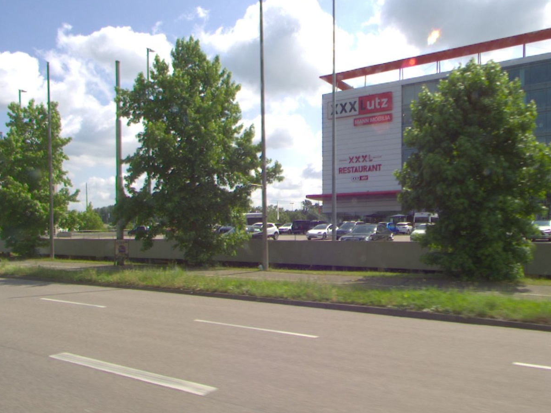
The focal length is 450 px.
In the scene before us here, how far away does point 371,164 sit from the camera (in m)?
79.5

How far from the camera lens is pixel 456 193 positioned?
42.1ft

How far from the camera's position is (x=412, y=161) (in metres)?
15.1

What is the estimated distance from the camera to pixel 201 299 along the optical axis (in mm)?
12043

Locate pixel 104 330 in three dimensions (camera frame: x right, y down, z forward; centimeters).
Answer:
(-295, 208, 806)

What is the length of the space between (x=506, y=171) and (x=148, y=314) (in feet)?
34.5

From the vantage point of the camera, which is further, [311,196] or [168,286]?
[311,196]

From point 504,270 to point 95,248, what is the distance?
102 feet

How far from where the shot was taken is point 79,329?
817 cm

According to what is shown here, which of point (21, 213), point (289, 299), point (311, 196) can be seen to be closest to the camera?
point (289, 299)

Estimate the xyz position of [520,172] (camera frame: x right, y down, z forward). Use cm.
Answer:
(718, -98, 1280)

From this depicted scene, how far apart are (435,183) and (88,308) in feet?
32.9

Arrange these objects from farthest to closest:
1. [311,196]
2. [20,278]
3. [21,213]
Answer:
[311,196] > [21,213] > [20,278]

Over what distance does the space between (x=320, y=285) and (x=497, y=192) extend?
6205 mm

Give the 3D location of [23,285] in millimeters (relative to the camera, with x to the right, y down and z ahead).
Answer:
(-8364, 2586, 15842)

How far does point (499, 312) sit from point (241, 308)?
550 centimetres

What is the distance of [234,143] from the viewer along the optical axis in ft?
74.3

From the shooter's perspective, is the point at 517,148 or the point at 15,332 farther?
the point at 517,148

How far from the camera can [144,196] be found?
2041cm

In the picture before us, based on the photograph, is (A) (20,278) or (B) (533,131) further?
(A) (20,278)

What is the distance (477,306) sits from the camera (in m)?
8.57

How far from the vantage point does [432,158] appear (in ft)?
42.5

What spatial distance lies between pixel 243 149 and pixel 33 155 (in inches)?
635
